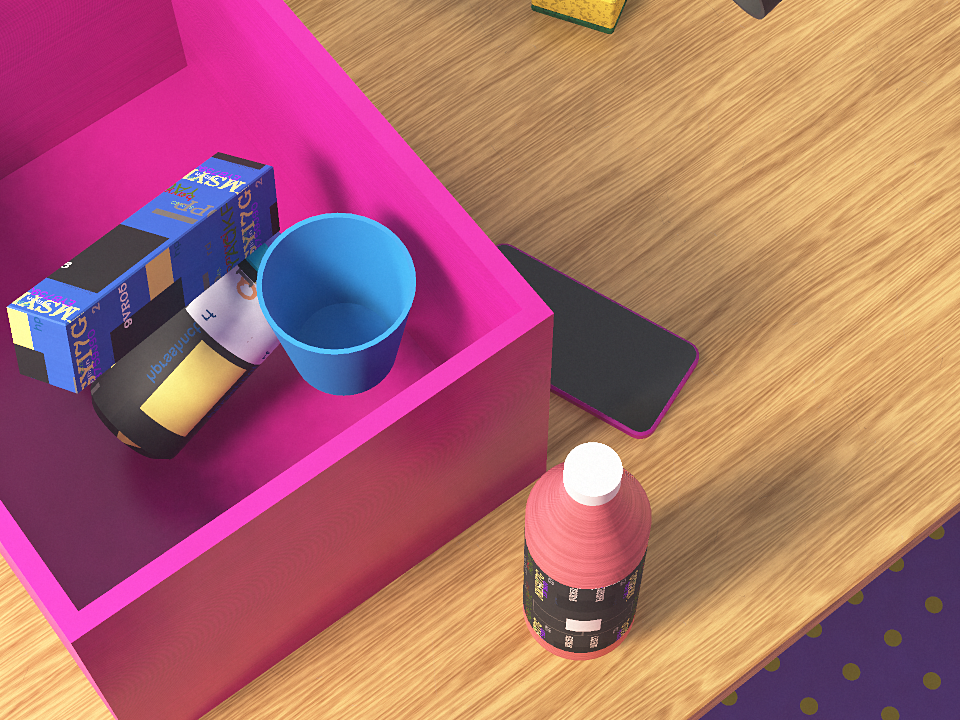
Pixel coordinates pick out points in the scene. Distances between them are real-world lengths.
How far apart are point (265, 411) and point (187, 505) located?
3.08 inches

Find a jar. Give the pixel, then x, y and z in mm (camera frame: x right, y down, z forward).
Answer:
(187, 365), at (-171, 3, 1194)

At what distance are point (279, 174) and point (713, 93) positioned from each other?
0.301 metres

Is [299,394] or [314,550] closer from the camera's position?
[314,550]

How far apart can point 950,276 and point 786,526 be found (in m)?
0.210

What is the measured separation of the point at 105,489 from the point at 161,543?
0.052m

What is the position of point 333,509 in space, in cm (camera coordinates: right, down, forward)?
(-7.8, 8.0, 108.7)

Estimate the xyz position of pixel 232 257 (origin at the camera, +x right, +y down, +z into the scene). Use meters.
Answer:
(-0.140, -0.058, 1.152)

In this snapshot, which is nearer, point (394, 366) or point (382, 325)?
point (382, 325)

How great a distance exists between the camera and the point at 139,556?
49.14 inches

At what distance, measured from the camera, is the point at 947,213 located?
1.351m

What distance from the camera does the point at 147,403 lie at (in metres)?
1.200

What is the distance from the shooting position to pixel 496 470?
47.58 inches

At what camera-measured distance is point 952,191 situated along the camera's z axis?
1.358m

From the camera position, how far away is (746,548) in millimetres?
1250

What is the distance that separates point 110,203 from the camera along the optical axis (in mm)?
1357

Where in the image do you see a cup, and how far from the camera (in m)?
[338, 299], 1.208 m

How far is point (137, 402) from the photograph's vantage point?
120.0 cm

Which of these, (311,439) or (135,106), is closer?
(311,439)
